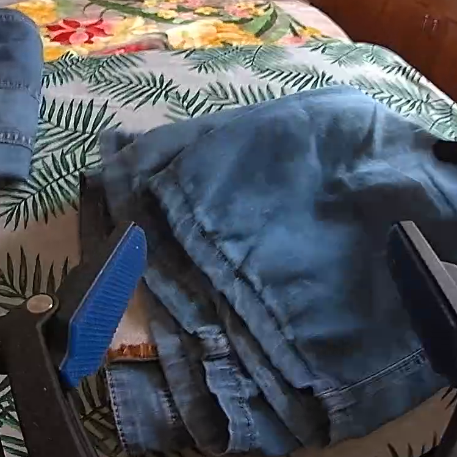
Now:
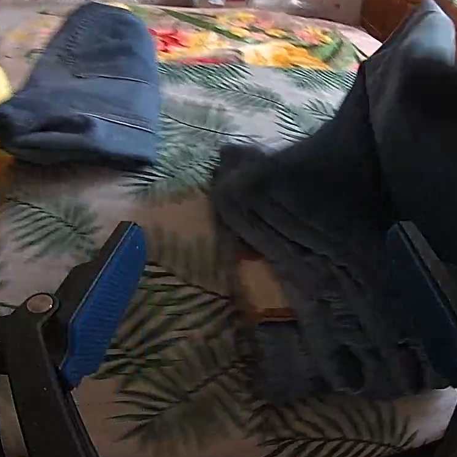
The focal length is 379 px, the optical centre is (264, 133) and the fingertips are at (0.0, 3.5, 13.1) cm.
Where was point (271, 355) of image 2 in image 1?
[125, 400]
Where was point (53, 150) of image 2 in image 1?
out of view
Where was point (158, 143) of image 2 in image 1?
[34, 154]
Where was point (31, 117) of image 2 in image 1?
out of view
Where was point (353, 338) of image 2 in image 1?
[231, 381]
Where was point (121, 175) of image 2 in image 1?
out of view
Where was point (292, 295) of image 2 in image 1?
[156, 328]
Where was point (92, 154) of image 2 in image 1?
out of view
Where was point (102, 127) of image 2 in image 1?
out of view
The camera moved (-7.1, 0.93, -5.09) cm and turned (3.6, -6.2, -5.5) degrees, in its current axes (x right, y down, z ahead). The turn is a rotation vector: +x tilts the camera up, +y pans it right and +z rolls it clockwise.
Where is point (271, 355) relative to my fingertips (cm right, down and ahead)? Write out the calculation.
Match in image 1: (125, 400)
Lens distortion: too large to triangulate
Depth ≈ 19.8 cm
Right of the camera ≈ 0.4 cm
Down from the camera ≈ 13.2 cm
Offset = (right, down, depth) - fingertips = (0.4, 13.2, 19.8) - (0.0, 3.5, 13.1) = (0.4, 9.7, 6.7) cm
Between the fingers? no
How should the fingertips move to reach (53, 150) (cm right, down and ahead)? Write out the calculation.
Match in image 1: out of view, so can't triangulate
Depth ≈ 28.2 cm
Right of the camera ≈ -17.7 cm
Down from the camera ≈ 1.4 cm
Offset = (right, down, depth) - fingertips = (-17.7, 1.4, 28.2) - (0.0, 3.5, 13.1) = (-17.7, -2.1, 15.1) cm
Between the fingers? no
